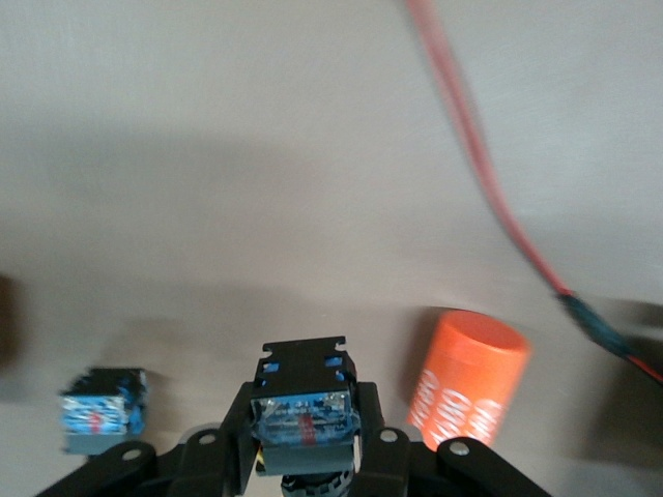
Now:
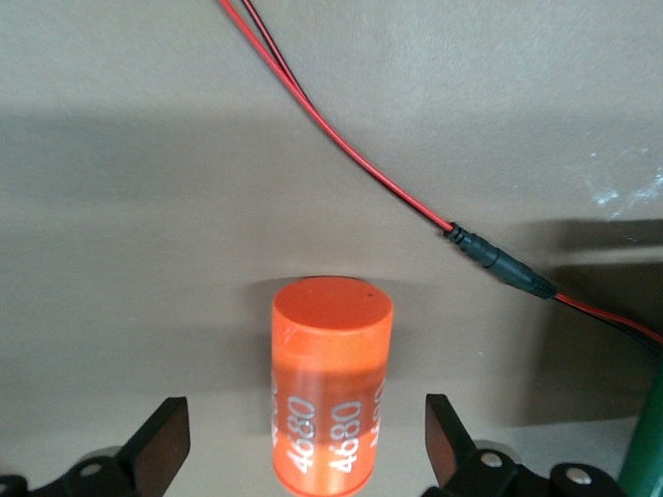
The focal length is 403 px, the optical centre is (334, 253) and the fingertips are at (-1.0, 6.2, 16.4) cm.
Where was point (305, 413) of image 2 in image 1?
[456, 403]
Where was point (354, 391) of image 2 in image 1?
[496, 395]
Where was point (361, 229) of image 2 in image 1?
[504, 283]
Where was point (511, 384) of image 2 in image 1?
[580, 423]
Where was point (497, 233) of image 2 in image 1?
[598, 304]
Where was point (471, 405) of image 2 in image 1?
[547, 433]
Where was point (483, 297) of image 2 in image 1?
[575, 349]
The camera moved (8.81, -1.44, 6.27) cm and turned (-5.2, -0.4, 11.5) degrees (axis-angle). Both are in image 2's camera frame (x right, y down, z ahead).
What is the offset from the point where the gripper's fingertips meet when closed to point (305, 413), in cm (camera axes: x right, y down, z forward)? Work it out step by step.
In image 1: (456, 403)
Lens distortion: small
Corrected for the turn = (456, 403) rotated by (5.2, 0.4, -11.5) degrees = (479, 337)
Parallax in x = 479 − 305 = 174 px
Pixels from centre = 479 − 334 = 145 px
Depth = (focal length × move right − pixels from centre × move ahead) ÷ parallax = (403 × 8.81 − 145 × 6.27) ÷ 174 = (3550.43 − 909.15) ÷ 174 = 2641.28 ÷ 174 = 15.2 cm
Right of the camera = (x − centre x) × depth ÷ focal length = (305 − 334) × 15.2 ÷ 403 = -1.1 cm
Down from the camera = (y − centre y) × depth ÷ focal length = (413 − 253) × 15.2 ÷ 403 = 6.0 cm
Offset = (right, down, depth) − fingertips = (-1.1, 6.0, 15.2) − (-1.0, 6.2, 16.4) = (-0.1, -0.2, -1.2) cm
Would closing now pinch that exact spot? yes
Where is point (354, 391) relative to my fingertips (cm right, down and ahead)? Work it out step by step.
In image 1: (496, 395)
Lens distortion: small
Corrected for the turn = (496, 395) rotated by (5.2, 0.4, -11.5) degrees = (516, 321)
Parallax in x = 516 − 354 = 162 px
Pixels from centre = 516 − 334 = 182 px
Depth = (focal length × move right − pixels from centre × move ahead) ÷ parallax = (403 × 8.81 − 182 × 6.27) ÷ 162 = (3550.43 − 1141.14) ÷ 162 = 2409.29 ÷ 162 = 14.9 cm
Right of the camera = (x − centre x) × depth ÷ focal length = (354 − 334) × 14.9 ÷ 403 = 0.7 cm
Down from the camera = (y − centre y) × depth ÷ focal length = (391 − 253) × 14.9 ÷ 403 = 5.1 cm
Offset = (right, down, depth) − fingertips = (0.7, 5.1, 14.9) − (-1.0, 6.2, 16.4) = (1.7, -1.1, -1.5) cm
Would closing now pinch that exact spot? maybe
